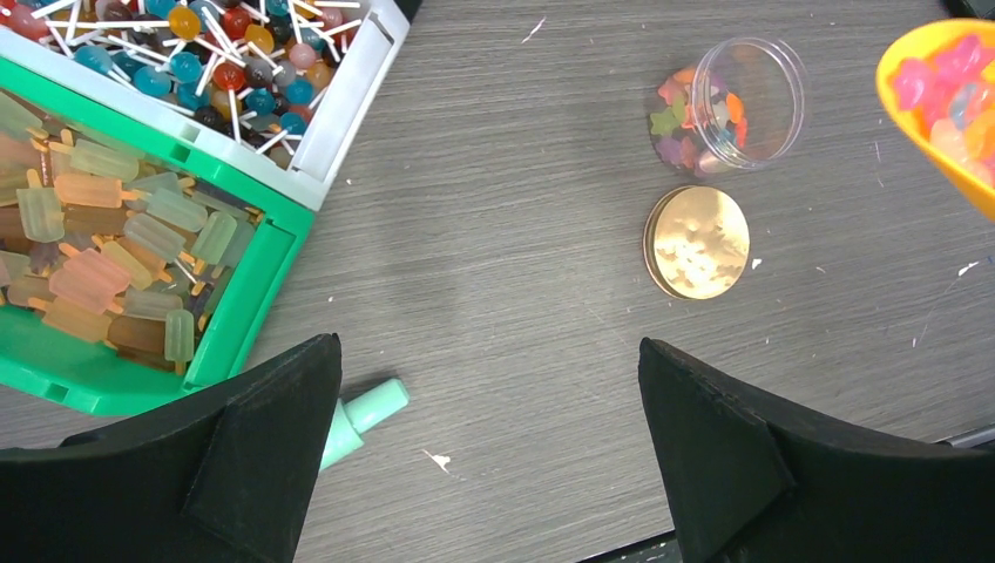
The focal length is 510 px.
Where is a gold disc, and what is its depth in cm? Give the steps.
Position in the image: (696, 237)
Opposite edges: (696, 187), (696, 298)
Apparent size = 298 - 187 = 111 px
Actual size ~ 8.0 cm
Distance from the camera = focal length * actual size / apparent size = 510 * 8.0 / 111 = 36.8 cm
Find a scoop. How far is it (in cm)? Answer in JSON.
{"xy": [931, 38], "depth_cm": 20.8}
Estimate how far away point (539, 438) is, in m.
0.352
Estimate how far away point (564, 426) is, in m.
0.356
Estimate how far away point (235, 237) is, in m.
0.269
